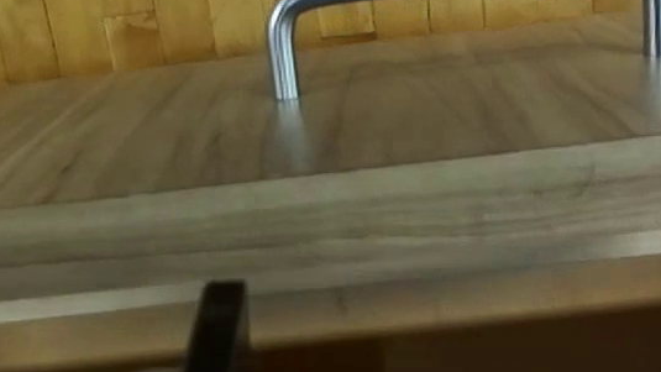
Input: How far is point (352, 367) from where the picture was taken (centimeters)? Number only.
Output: 30.9
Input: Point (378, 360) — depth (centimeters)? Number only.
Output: 31.0
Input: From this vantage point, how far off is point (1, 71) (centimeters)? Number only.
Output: 99.7
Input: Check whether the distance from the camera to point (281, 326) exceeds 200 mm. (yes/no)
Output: Yes
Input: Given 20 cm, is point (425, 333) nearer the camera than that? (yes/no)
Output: No
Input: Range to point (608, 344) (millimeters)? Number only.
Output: 305
